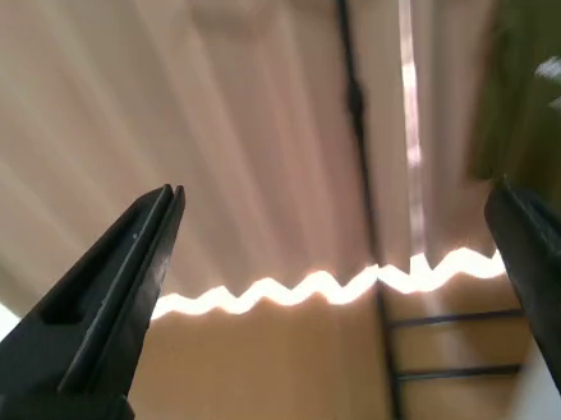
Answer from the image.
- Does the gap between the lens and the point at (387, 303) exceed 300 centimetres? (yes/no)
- no
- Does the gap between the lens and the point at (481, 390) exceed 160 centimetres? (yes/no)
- no
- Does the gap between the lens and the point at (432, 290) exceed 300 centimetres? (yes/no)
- no
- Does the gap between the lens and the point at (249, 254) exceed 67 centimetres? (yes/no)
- yes
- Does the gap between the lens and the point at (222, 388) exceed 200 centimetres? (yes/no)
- no
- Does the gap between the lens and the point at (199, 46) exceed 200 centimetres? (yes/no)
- no
